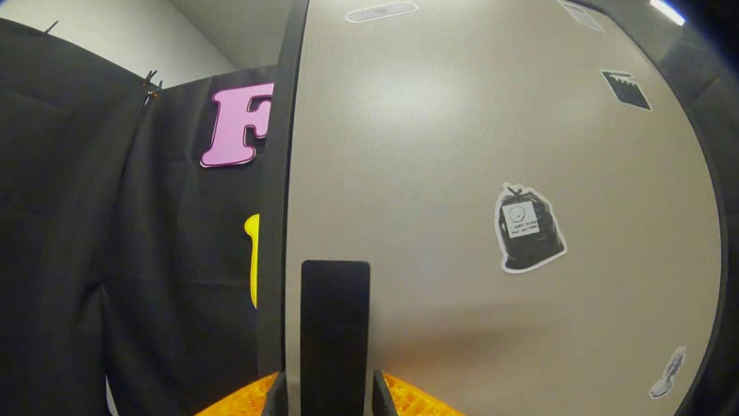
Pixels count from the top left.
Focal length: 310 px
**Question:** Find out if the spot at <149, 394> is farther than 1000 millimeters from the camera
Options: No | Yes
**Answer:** No

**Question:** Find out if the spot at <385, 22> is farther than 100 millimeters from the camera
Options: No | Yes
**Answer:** Yes

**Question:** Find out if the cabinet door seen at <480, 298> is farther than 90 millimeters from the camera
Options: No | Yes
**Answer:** Yes

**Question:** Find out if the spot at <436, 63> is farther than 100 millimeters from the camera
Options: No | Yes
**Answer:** Yes

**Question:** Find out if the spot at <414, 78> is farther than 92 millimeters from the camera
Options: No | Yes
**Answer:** Yes

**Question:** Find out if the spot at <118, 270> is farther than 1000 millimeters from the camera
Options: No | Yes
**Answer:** No

